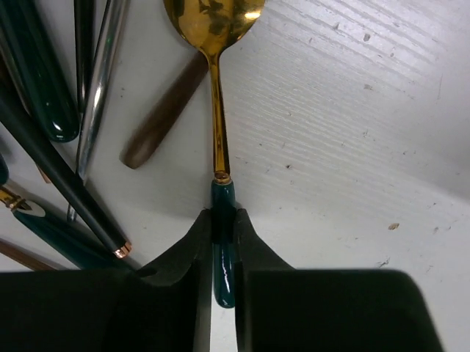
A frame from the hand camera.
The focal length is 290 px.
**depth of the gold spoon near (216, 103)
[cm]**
11.9 cm

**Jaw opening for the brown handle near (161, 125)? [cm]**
1.1 cm

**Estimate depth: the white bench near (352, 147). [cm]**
13.5 cm

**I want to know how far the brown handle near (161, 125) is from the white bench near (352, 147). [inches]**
3.4 in

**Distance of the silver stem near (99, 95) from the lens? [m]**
0.120 m

